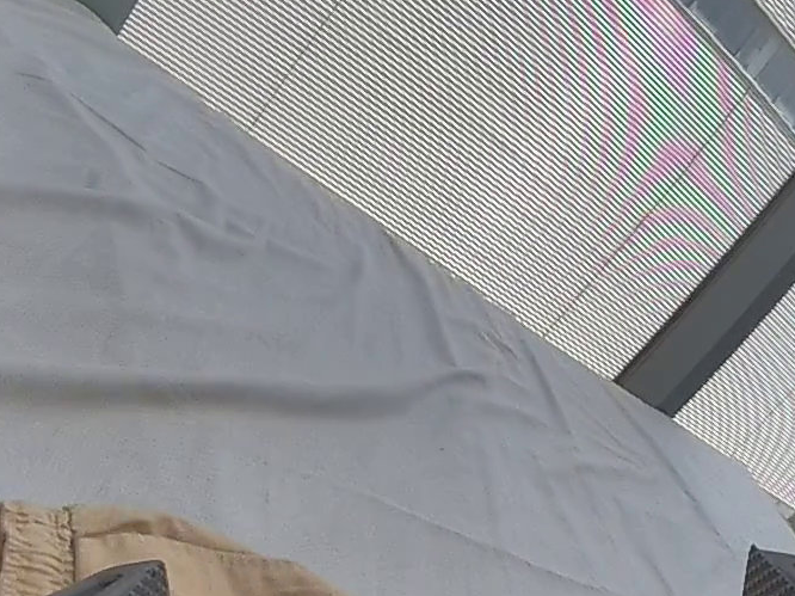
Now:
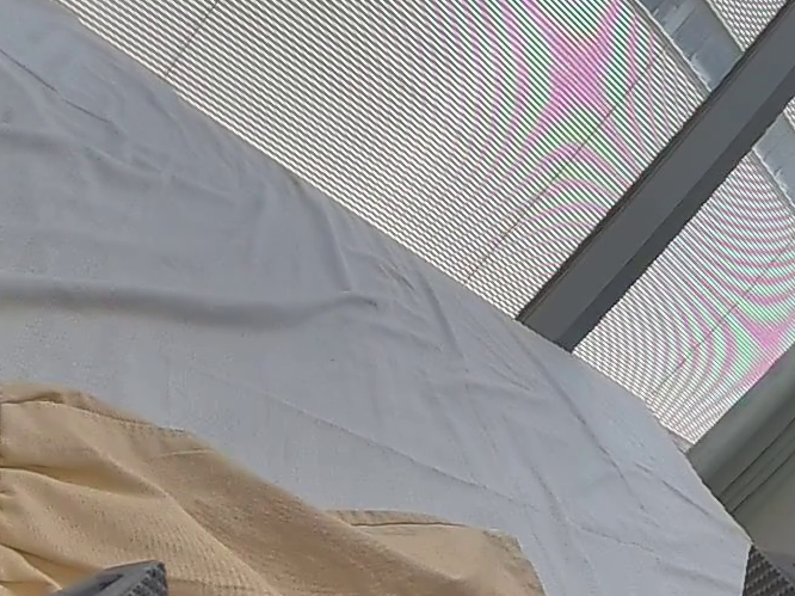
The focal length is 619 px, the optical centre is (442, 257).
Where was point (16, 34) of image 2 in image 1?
[103, 89]
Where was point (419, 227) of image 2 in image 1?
[513, 289]
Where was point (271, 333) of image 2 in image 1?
[374, 422]
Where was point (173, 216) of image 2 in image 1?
[267, 290]
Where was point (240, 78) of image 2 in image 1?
[330, 136]
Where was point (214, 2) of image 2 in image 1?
[303, 59]
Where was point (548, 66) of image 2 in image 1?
[646, 120]
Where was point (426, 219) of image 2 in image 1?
[521, 281]
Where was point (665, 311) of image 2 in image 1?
[768, 374]
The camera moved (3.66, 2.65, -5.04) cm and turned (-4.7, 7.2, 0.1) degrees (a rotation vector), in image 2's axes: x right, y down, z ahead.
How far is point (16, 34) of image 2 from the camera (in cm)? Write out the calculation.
In image 1: (103, 89)
Lens distortion: too large to triangulate
Depth ~ 65.2 cm
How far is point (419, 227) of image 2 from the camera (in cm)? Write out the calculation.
In image 1: (513, 289)
Lens distortion: small
With the camera's turn undone = (513, 289) rotated by (4.7, -7.2, -0.1) degrees = (435, 238)
Parallax in x = 435 - 419 = 16 px
Pixels from centre = 435 - 442 = -7 px
Depth = (focal length * move right - pixels from centre * move ahead) / parallax = (619 * 3.66 - (-7) * (-5.04)) / 16 = (2265.54 - 35.28) / 16 = 2230.26 / 16 = 139.4 cm
